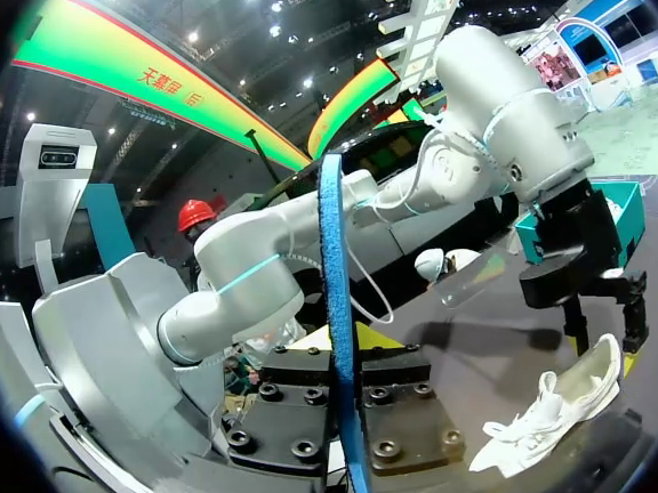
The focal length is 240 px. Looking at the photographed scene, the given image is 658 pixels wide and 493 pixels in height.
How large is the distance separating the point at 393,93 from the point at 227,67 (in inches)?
185.92

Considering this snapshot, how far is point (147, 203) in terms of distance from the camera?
622.8 centimetres

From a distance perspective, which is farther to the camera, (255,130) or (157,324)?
(255,130)

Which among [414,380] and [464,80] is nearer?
[414,380]

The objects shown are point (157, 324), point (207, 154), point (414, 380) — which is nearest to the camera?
point (414, 380)

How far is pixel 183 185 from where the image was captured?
6676mm

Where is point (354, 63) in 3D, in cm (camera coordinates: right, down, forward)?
(66.8, -545.8, 568.7)

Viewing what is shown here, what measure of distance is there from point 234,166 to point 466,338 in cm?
735.3

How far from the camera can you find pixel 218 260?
0.33 m

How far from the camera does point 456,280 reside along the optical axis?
33.78 inches

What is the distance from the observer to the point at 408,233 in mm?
2543

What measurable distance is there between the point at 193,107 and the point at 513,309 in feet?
21.73

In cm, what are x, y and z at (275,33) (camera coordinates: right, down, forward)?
(-139.7, -503.8, 400.2)

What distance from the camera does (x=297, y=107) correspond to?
20.942 ft

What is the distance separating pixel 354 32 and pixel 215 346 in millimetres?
7500

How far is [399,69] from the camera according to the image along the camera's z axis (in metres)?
5.69

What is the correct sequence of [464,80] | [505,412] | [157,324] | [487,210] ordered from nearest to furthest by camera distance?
[464,80] → [505,412] → [157,324] → [487,210]

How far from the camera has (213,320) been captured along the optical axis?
0.34m

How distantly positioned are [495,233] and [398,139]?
1623 mm

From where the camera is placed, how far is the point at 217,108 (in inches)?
195.83

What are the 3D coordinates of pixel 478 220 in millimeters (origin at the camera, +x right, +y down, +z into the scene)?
(1722, -287, 2418)

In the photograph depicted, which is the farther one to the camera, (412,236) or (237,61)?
(237,61)

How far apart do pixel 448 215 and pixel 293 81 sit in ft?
19.35
